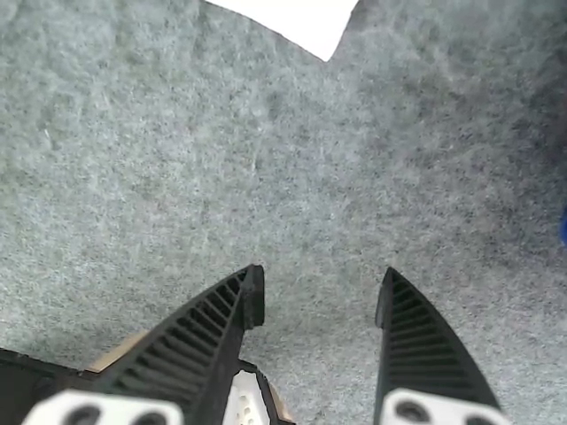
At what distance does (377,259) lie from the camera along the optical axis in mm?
209

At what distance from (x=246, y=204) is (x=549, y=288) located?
166mm

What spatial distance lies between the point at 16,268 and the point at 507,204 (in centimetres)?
25.8

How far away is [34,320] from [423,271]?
22.6 cm

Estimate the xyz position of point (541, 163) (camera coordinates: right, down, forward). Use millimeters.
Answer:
(113, -22, 181)

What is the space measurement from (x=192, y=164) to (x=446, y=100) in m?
0.116

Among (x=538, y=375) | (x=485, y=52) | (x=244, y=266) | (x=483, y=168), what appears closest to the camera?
(x=485, y=52)

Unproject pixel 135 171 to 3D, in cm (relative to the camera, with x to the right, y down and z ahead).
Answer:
(-7.4, -2.0, 19.0)

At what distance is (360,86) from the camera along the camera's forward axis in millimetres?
168

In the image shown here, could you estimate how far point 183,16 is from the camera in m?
0.158

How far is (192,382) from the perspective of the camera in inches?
3.32

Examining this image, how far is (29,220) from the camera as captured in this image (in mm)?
205

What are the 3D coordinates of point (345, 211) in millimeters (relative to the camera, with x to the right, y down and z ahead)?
(27, -1, 196)

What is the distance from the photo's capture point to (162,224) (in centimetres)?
20.3

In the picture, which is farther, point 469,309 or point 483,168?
point 469,309

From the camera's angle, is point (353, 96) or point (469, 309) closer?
point (353, 96)

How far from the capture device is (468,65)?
0.532 ft

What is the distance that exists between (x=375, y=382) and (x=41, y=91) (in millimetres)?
241

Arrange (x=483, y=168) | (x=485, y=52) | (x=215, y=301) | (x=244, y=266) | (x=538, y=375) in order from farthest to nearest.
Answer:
(x=538, y=375) > (x=244, y=266) > (x=483, y=168) > (x=485, y=52) > (x=215, y=301)

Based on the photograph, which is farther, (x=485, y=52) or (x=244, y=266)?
(x=244, y=266)

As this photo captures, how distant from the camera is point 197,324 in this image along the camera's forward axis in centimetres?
10.3

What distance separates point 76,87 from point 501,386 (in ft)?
0.946

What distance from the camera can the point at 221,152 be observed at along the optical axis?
18.4cm
